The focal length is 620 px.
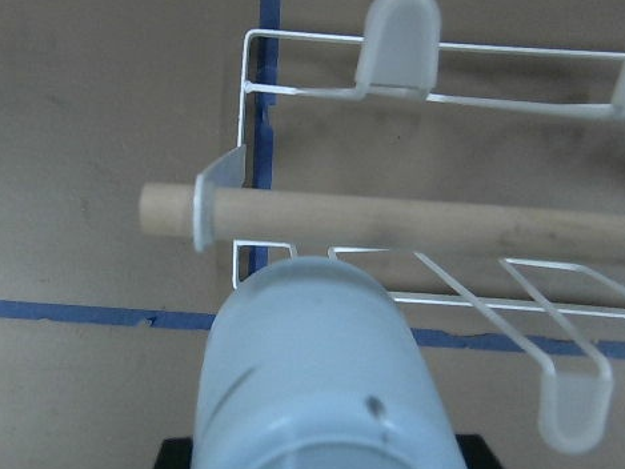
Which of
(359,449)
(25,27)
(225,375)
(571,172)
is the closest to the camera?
(359,449)

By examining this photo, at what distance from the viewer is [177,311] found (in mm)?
336

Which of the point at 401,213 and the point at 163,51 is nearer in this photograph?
the point at 401,213

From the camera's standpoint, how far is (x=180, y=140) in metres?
0.32

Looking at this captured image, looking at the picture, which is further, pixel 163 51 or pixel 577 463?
pixel 577 463

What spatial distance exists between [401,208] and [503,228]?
24mm

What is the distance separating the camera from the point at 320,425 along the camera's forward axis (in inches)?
4.45

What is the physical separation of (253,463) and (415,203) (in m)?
0.07

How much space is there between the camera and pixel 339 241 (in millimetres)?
154

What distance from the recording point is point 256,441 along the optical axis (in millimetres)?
114

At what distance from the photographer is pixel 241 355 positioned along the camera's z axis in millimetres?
141

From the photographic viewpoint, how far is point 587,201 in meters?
0.33

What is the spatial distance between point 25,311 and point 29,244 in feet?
0.12

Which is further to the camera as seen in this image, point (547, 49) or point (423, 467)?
point (547, 49)

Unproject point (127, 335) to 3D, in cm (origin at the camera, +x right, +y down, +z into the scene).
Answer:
(-10.3, 5.6, 33.7)

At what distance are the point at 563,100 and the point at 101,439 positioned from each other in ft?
1.01

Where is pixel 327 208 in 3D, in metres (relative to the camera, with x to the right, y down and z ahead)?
(0.004, -0.006, 0.152)

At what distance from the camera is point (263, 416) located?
11.7 cm

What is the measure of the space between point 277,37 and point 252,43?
13 mm

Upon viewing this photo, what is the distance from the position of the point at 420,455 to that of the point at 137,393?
0.863 ft

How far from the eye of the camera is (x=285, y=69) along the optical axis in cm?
31.3

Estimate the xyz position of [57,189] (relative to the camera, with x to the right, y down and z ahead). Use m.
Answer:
(-0.135, -0.024, 0.322)

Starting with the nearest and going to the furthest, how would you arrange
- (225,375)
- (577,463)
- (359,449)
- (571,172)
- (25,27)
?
(359,449)
(225,375)
(25,27)
(571,172)
(577,463)
